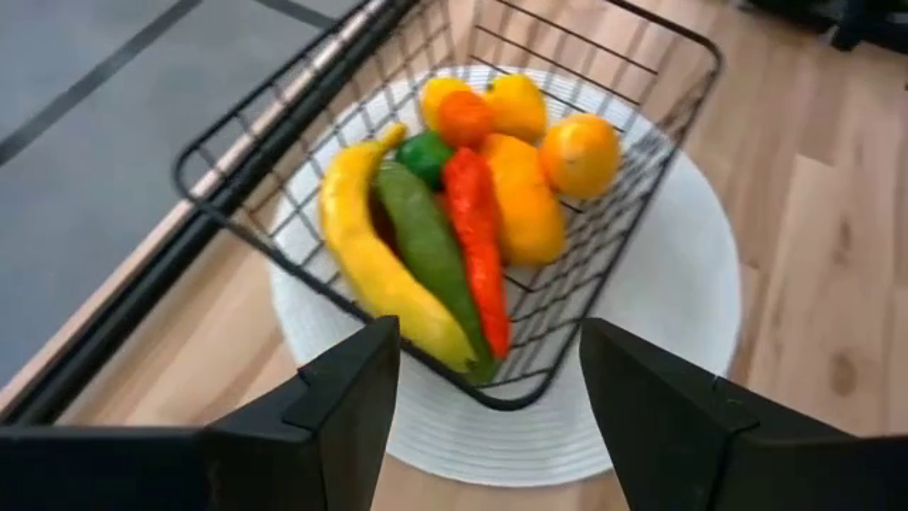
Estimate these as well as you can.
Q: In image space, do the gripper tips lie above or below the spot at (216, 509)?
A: In the picture, the gripper tips are above the spot at (216, 509).
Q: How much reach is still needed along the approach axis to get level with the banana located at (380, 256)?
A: Roughly 0.188 m.
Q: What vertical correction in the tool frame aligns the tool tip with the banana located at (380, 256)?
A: The gripper's vertical error to the banana located at (380, 256), expressed in its own frame, is 0.046 m down.
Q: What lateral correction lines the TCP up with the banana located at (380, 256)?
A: Roughly 0.061 m to the left for the banana located at (380, 256).
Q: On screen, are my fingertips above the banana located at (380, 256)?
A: No.
